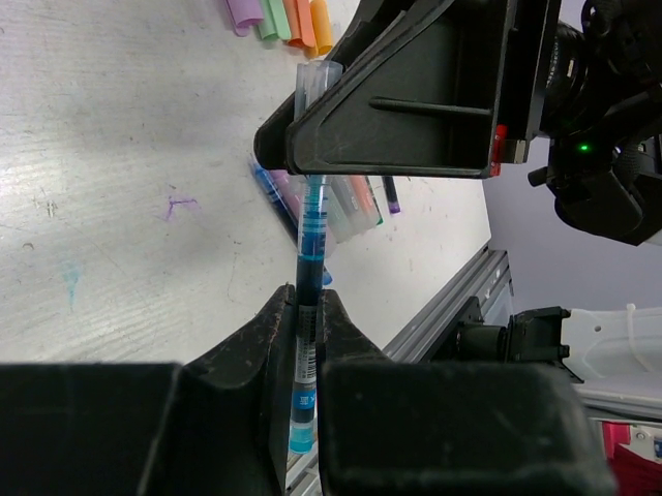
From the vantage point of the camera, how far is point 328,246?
336 millimetres

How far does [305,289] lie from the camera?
0.481ft

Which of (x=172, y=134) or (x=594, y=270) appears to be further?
(x=594, y=270)

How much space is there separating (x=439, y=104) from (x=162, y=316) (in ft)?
0.595

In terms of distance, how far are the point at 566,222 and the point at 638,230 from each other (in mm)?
44

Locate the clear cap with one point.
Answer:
[317, 78]

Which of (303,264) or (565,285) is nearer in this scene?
(303,264)

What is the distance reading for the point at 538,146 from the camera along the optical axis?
0.651m

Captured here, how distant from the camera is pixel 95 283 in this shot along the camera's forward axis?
0.203 meters

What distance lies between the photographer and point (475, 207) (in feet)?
2.165

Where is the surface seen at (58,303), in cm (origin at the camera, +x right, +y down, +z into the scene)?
(-12.4, 2.4, 18.9)

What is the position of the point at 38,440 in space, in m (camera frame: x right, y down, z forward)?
(-0.022, 0.014, 0.031)

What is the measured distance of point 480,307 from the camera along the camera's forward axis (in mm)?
646

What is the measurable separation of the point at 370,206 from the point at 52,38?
0.265m

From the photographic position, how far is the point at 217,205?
0.264 metres

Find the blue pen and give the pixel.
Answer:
(309,243)

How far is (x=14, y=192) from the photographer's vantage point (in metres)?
0.179

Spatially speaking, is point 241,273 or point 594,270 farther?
point 594,270

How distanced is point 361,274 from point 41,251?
0.265 m
